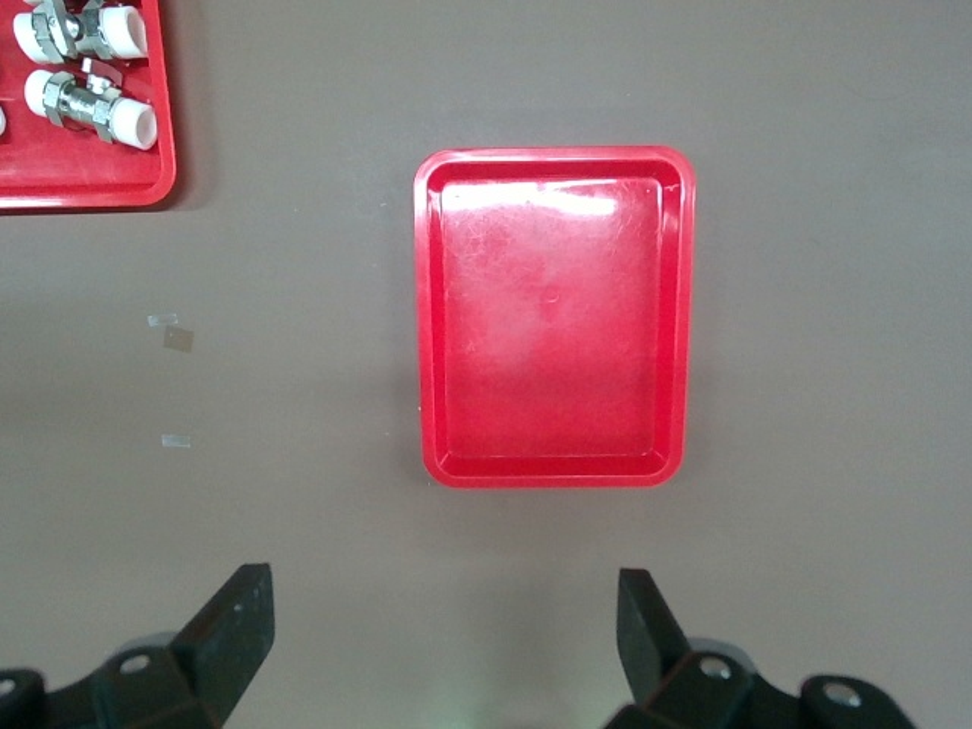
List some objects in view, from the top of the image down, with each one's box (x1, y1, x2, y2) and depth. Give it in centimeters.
1. red plastic tray: [0, 0, 176, 210]; 57.8 cm
2. metal valve fitting: [14, 0, 147, 64]; 51.3 cm
3. metal valve fitting: [24, 59, 158, 150]; 52.7 cm
4. red plastic tray: [415, 147, 694, 488]; 59.1 cm

